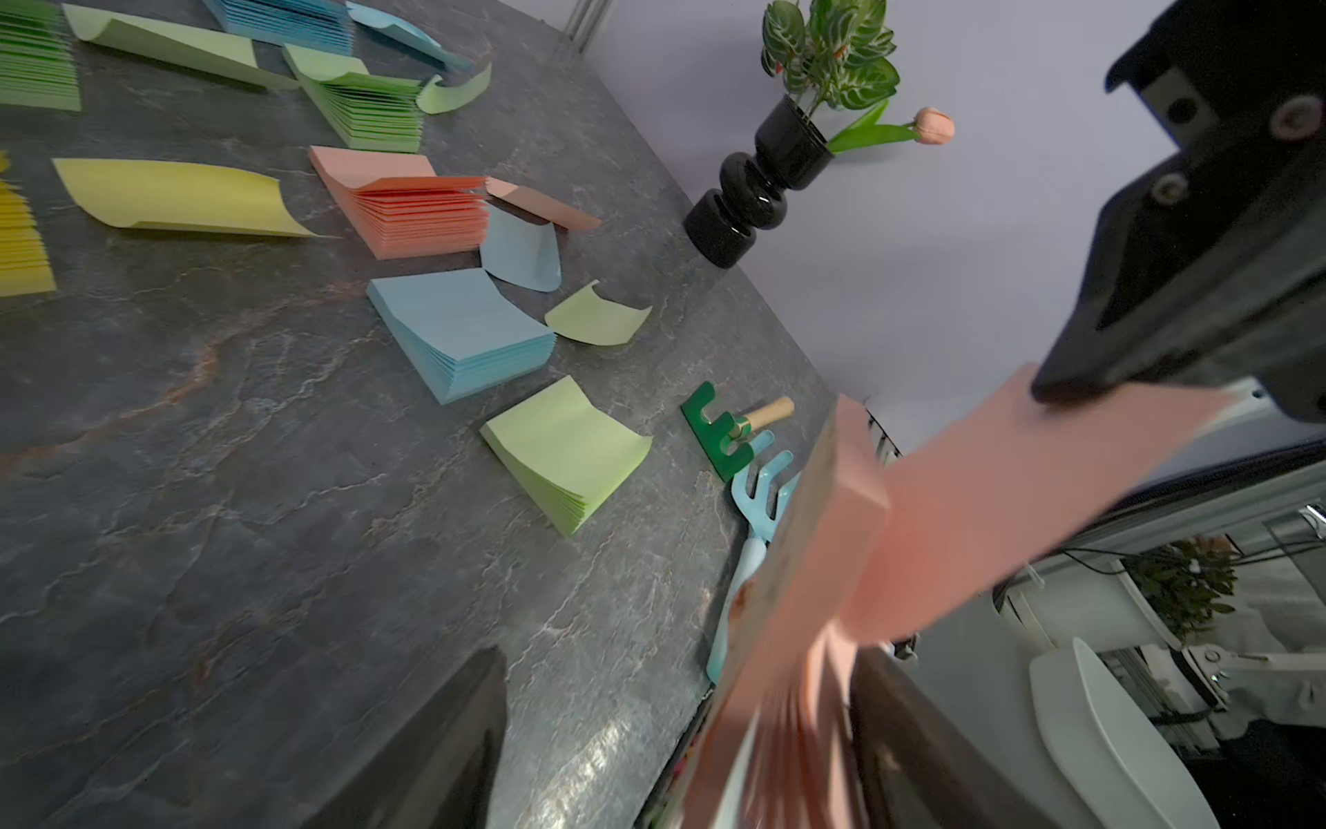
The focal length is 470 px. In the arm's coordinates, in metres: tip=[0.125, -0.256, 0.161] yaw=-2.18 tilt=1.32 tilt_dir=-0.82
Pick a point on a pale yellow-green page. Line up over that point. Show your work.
Pale yellow-green page: at (131, 194)
Where the gripper would land: (428, 778)
Offset right in the image ≈ -0.197 m
Offset up in the image ≈ 0.178 m
Image right, in the arm's axes = (cos(yaw), sin(yaw)) = (cos(-2.18), sin(-2.18)) = (-0.572, -0.820)
Image up, in the arm's axes = (-sin(yaw), cos(yaw)) = (0.820, -0.572)
Move = offset right × image right + offset up × image up = -0.197 × (-0.572, -0.820) + 0.178 × (0.820, -0.572) = (0.259, 0.060) m
Goal = tip + move = (0.125, -0.256) + (0.259, 0.060) = (0.384, -0.196) m
Distance to move = √(0.259² + 0.060²) = 0.266 m
Lined up to begin with (within 0.02 m)? 0.266 ≥ 0.02, so no
